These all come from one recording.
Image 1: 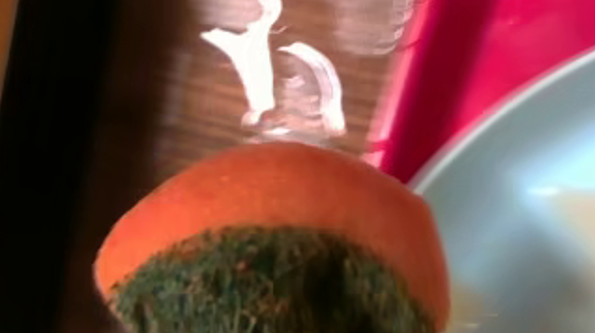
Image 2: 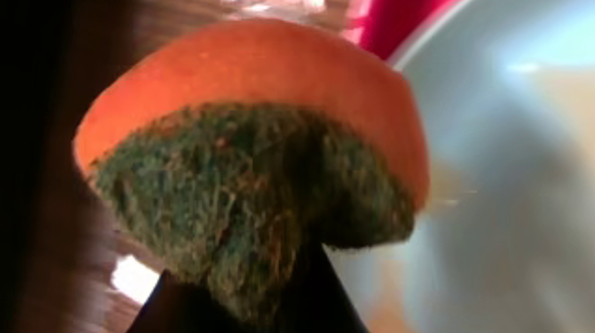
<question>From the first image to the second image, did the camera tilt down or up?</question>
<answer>down</answer>
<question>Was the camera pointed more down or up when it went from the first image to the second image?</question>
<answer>down</answer>
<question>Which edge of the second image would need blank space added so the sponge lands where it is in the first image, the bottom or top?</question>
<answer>top</answer>
